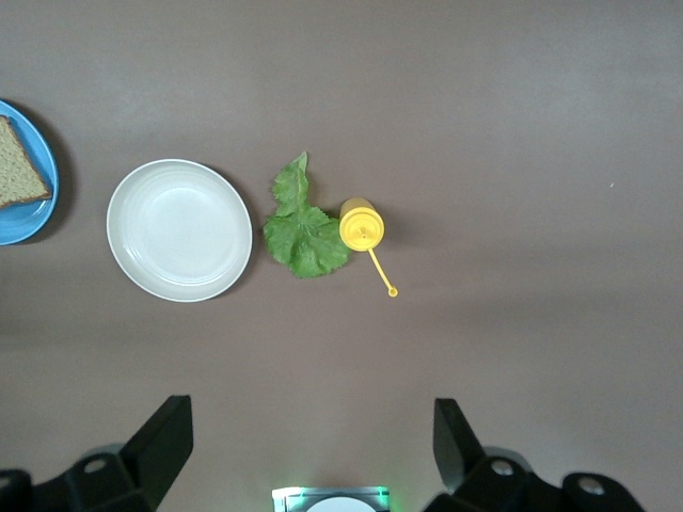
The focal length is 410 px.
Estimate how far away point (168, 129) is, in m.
0.552
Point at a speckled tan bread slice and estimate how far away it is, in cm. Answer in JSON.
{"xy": [22, 184], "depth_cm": 55.1}
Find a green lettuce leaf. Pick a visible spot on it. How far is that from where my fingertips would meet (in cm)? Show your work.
Where the fingertips would meet: pixel (316, 408), depth ≈ 16.4 cm
Green lettuce leaf: pixel (304, 242), depth ≈ 57.1 cm
Ahead = object depth - fingertip depth = 57.1 - 16.4 = 40.7 cm
Right of the fingertips ≈ -4.4 cm
Down from the fingertips ≈ -8.1 cm
Total distance = sqrt(ahead^2 + right^2 + down^2) = sqrt(40.7^2 + (-4.4)^2 + (-8.1)^2) = 41.7 cm
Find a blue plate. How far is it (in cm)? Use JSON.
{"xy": [22, 221], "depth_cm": 57.2}
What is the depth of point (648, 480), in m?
0.679
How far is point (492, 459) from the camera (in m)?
0.110
